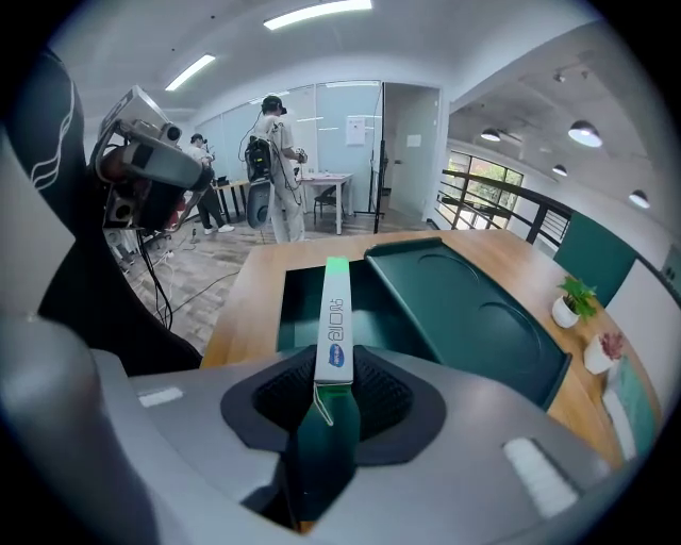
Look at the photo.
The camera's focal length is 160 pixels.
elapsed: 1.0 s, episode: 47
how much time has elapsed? 1.0 s has elapsed.
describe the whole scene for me A gripper is holding a slim white and green box over a wooden table with a dark green container and a matching lid or tray on it. Two small potted plants sit on the right side of the table. Behind it is a bright office with two people in caps standing near desks, and a railing with windows off to the right.
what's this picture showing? A fisheye view from a gripper holding a narrow white and green box above a wooden table in an office.
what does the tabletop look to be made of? It looks like light wood or a wood-effect laminate.
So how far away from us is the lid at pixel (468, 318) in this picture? Estimated at 5.0 inches.
